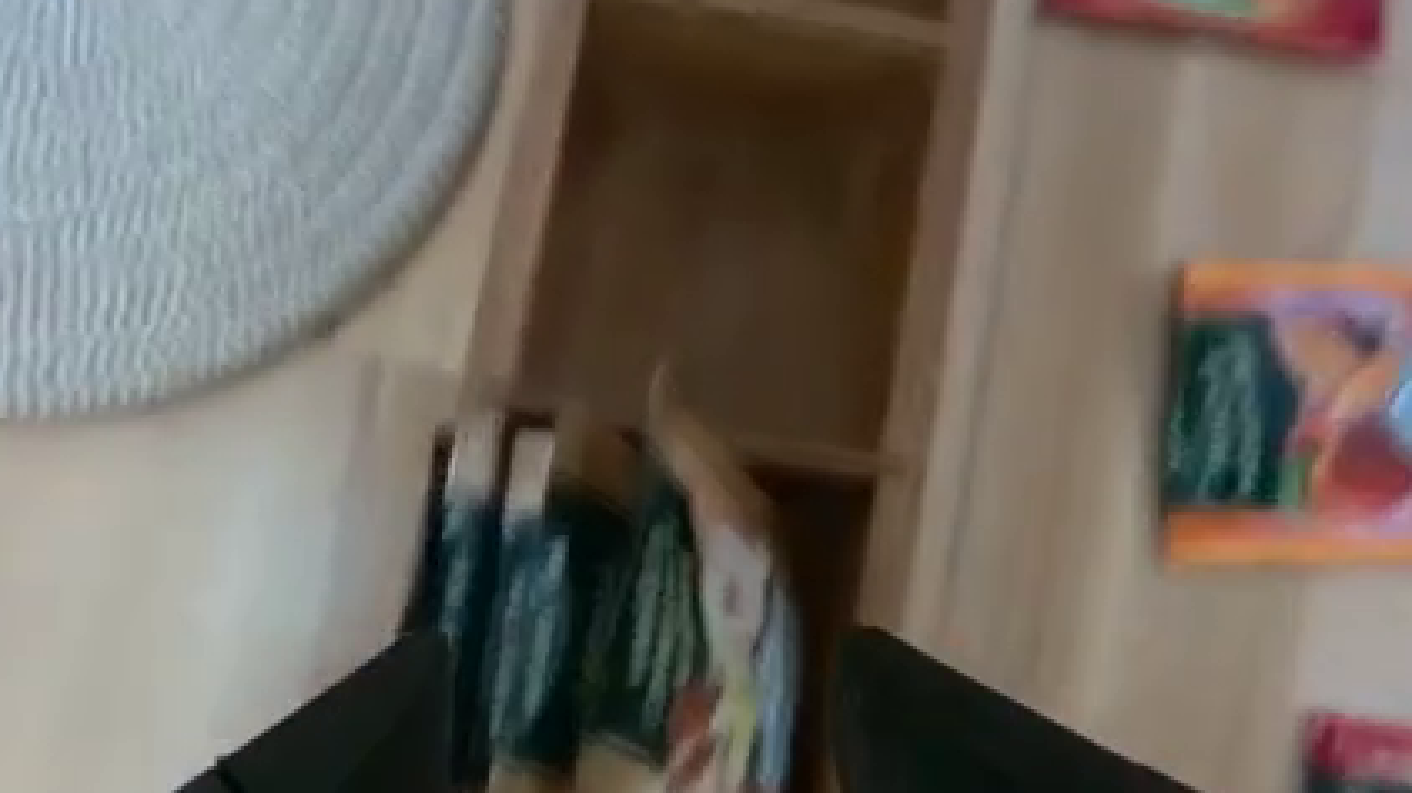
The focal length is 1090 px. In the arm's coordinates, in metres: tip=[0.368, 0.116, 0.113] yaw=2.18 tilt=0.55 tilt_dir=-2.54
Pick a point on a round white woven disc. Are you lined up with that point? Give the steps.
Round white woven disc: pixel (31, 132)
Where the gripper would land: (621, 694)
Error right in the image ≈ -0.117 m
Error up in the image ≈ 0.115 m
Image right, in the arm's axes = (cos(yaw), sin(yaw)) = (cos(2.18), sin(2.18)) = (-0.572, 0.820)
Image up, in the arm's axes = (-sin(yaw), cos(yaw)) = (-0.820, -0.572)
Move = error right × image right + error up × image up = -0.117 × (-0.572, 0.820) + 0.115 × (-0.820, -0.572) = (-0.027, -0.162) m
New position = tip + move = (0.368, 0.116) + (-0.027, -0.162) = (0.341, -0.046) m
Length of the move = √((-0.027)² + (-0.162)²) = 0.164 m
Lined up (within 0.02 m)? 0.164 ≥ 0.02, so no
